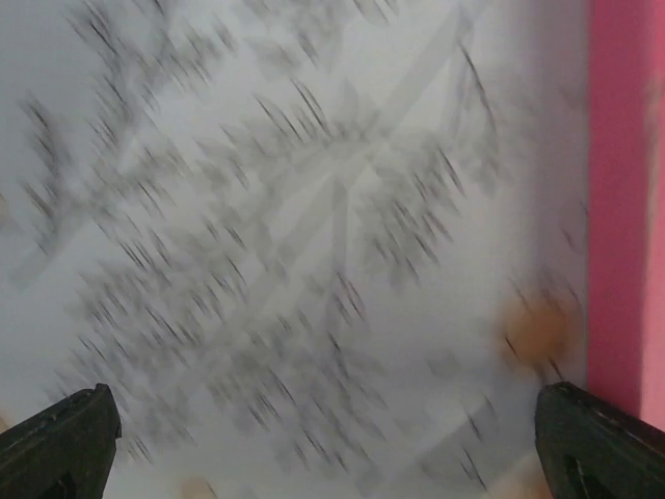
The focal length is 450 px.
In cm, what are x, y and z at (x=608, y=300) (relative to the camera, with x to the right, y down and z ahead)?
(5.5, 1.0, 9.1)

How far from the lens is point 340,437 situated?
105mm

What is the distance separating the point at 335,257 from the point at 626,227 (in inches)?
2.22

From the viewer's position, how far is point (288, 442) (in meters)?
0.106

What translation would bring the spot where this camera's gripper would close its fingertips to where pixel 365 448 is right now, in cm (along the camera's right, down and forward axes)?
(0.9, 1.2, 0.9)

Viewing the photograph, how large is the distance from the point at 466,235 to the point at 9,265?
0.106 meters

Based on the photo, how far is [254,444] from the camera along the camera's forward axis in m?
0.107

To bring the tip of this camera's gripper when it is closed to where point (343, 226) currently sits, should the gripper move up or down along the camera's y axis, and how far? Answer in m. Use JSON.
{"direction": "up", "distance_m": 0.039}

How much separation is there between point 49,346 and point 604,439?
0.118 metres

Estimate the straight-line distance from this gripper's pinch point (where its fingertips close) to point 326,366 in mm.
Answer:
10

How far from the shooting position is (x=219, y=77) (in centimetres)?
9.3

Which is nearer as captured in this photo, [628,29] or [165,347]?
[628,29]

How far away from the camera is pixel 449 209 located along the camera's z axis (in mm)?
93

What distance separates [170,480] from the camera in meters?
0.111

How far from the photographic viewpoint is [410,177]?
93 mm

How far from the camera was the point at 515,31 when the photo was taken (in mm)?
87

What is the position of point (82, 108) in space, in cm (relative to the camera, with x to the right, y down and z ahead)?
(-5.5, -3.1, 9.6)

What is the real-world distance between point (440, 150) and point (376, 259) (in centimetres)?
2.6

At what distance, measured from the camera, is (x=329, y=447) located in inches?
4.15

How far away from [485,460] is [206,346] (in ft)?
0.225

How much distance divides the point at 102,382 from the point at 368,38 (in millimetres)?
99

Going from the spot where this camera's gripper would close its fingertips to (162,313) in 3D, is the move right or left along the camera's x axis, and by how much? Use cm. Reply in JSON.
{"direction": "left", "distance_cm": 3.8}

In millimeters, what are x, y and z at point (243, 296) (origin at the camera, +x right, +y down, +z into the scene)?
(-20, 11, 101)

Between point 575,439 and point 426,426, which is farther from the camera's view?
point 426,426
